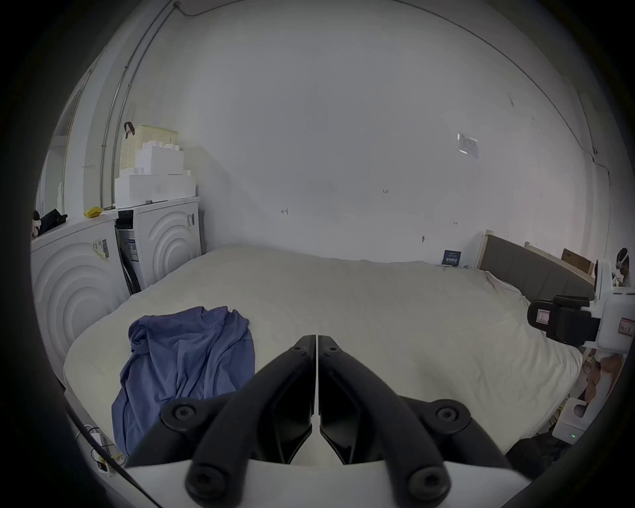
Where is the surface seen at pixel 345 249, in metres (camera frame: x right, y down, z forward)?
(0.184, -0.036, 1.260)

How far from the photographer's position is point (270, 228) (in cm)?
124.1

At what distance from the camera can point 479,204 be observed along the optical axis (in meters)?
1.100

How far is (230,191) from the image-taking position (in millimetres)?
1174

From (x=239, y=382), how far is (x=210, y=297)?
0.389 meters

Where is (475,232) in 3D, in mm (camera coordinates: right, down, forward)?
(1280, -175, 1168)

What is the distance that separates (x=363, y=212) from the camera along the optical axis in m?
1.183

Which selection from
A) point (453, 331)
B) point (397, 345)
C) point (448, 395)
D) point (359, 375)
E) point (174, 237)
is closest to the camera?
point (359, 375)

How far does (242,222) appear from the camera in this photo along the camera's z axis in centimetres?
123.6

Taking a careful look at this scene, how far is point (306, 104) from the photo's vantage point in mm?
977

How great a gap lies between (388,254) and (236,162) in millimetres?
1241

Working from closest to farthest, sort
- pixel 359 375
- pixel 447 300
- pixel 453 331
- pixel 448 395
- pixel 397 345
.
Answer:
pixel 359 375 < pixel 448 395 < pixel 397 345 < pixel 453 331 < pixel 447 300

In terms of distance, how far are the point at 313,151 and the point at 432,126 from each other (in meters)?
0.881

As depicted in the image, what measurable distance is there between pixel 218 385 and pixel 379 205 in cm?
121.7

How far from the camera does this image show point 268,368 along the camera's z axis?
7.0cm

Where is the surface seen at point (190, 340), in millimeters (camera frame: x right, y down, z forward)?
(-325, 220, 376)

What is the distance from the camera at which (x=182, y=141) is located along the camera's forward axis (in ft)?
3.433

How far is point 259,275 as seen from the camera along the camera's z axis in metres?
0.835

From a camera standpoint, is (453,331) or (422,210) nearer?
(453,331)

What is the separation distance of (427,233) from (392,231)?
0.281 metres

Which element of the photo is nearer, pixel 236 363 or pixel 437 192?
pixel 236 363

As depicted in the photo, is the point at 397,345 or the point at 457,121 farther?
the point at 457,121

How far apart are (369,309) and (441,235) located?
97.2 cm
